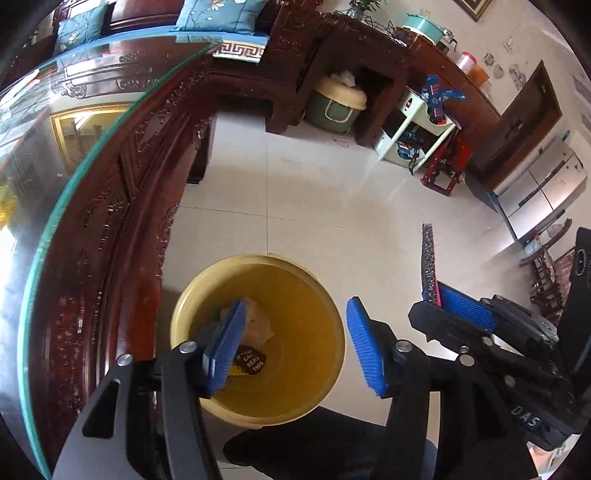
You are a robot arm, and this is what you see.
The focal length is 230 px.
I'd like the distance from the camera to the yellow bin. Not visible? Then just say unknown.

About 393 millimeters.

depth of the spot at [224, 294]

It's roughly 448 millimeters from the lens.

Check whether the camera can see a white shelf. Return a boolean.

True

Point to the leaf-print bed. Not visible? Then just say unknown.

unknown

